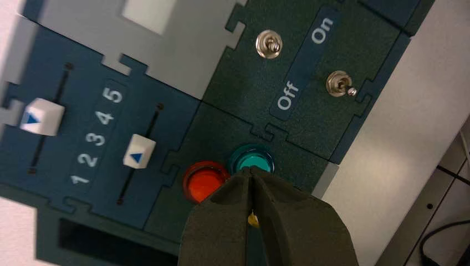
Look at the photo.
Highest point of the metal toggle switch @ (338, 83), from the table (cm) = 9
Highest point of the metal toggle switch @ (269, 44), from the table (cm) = 9
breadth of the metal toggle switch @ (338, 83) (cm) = 2
